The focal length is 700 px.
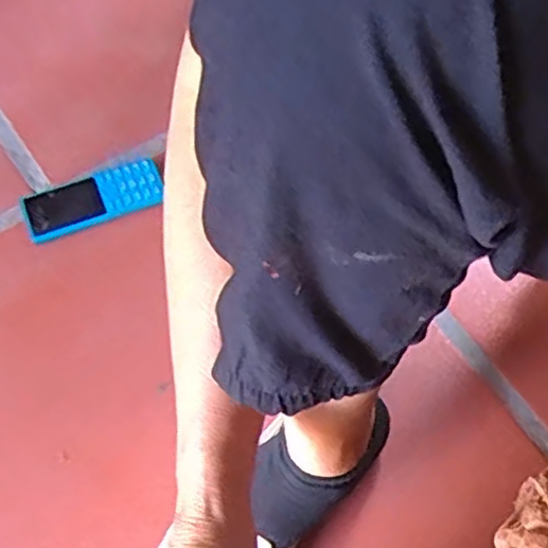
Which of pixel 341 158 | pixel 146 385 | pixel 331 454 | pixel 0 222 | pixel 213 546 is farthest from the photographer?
pixel 0 222

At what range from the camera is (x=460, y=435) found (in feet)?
1.79

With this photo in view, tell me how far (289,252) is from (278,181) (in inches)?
1.22

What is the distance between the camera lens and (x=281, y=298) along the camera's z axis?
0.25 meters

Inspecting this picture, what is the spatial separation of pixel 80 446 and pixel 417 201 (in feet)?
1.47

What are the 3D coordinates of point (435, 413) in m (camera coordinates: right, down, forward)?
(0.132, 0.113, 0.551)

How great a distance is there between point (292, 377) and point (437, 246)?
101 millimetres

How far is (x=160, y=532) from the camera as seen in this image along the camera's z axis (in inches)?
20.98

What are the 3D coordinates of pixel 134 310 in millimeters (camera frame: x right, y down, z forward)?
(-121, 34, 632)

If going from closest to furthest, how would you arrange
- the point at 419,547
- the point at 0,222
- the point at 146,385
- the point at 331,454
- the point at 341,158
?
the point at 341,158
the point at 331,454
the point at 419,547
the point at 146,385
the point at 0,222

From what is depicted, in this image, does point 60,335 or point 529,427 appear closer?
point 529,427

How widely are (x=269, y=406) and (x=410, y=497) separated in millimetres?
265

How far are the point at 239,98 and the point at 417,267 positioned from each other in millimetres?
83

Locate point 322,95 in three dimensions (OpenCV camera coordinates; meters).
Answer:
(0.013, -0.043, 0.179)

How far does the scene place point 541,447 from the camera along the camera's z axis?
536 millimetres

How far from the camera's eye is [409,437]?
0.55m

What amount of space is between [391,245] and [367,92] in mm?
63

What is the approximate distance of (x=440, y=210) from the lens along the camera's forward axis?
20.6cm

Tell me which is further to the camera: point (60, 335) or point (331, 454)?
point (60, 335)

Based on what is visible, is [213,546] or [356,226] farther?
[213,546]

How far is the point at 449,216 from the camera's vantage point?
208 mm

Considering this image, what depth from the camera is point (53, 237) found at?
67.0cm

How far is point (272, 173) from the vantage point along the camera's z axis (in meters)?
0.20
